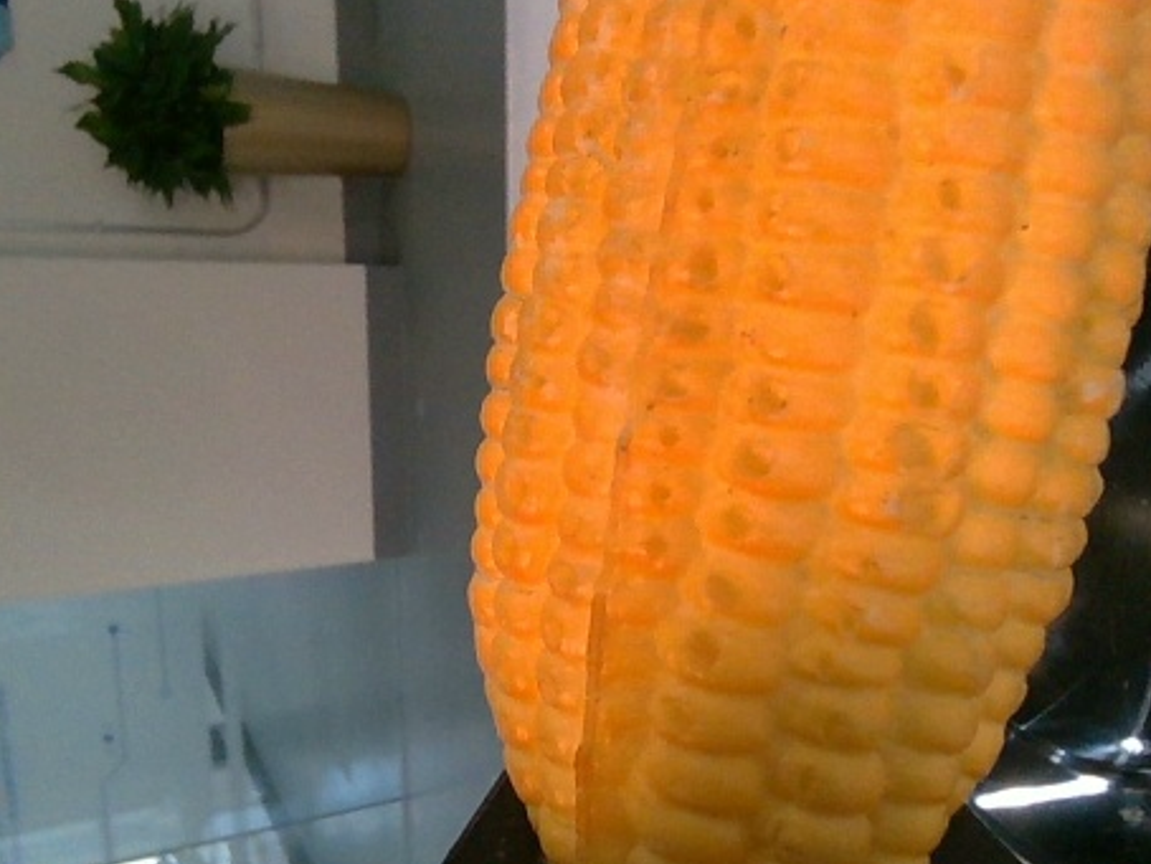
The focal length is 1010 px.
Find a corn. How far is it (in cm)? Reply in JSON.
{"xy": [837, 211], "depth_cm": 6.2}
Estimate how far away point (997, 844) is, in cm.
7.2
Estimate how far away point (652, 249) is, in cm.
6.7
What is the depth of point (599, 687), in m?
0.067
